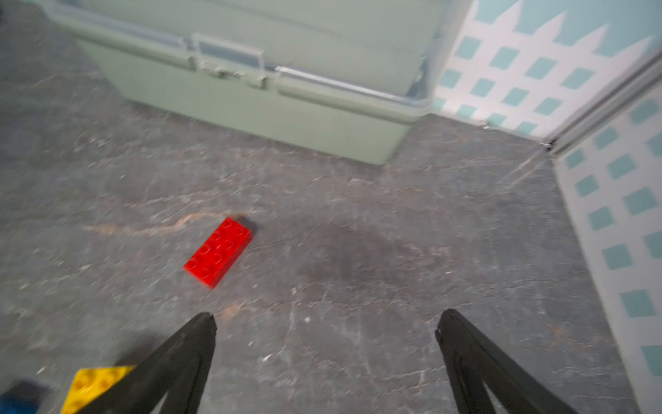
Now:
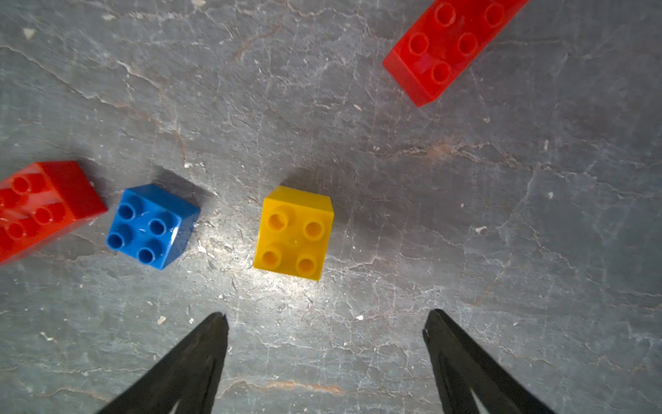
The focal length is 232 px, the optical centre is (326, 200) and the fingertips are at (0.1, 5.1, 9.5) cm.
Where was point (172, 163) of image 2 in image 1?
[31, 370]
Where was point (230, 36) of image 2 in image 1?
[99, 279]
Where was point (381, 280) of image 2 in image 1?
out of view
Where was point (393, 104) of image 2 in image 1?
[198, 291]
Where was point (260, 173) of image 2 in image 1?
[100, 360]
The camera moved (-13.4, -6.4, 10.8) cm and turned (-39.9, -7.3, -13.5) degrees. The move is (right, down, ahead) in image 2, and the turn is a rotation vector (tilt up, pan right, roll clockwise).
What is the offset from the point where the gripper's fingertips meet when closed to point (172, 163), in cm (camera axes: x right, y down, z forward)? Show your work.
Same point in image 1: (31, 370)
Lens distortion: small, but non-square pixels can throw off triangulation
Estimated depth ≈ 13.4 cm
Right of the camera = (x − centre x) × depth ÷ focal length = (172 − 326) × 13.4 ÷ 232 = -8.9 cm
Down from the camera = (y − centre y) × depth ÷ focal length = (163 − 200) × 13.4 ÷ 232 = -2.1 cm
Offset = (right, down, depth) − fingertips = (-8.9, -2.1, 13.4) − (0.1, 5.1, 9.5) = (-9.0, -7.2, 3.9) cm
If I closed now, would that point be between the fingertips? no
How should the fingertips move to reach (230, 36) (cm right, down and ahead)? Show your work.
Same point in image 1: (99, 279)
Lens distortion: small
Without the rotation = (99, 279) rotated by (39.9, 7.3, 13.5) degrees = (142, 59)
Shift in x = 142 − 230 = -88 px
Pixels from centre = 142 − 326 = -184 px
Depth = (focal length × move right − pixels from centre × move ahead) ÷ shift = (232 × (-13.4) − (-184) × 10.8) ÷ (-88) = (-3108.8 − (-1987.2)) ÷ (-88) = -1121.6 ÷ (-88) = 12.7 cm
Right of the camera ≈ -5.3 cm
Down from the camera ≈ -8.4 cm
Offset = (right, down, depth) − fingertips = (-5.3, -8.4, 12.7) − (0.1, 5.1, 9.5) = (-5.4, -13.5, 3.2) cm
If I closed now, would that point be between the fingertips? no
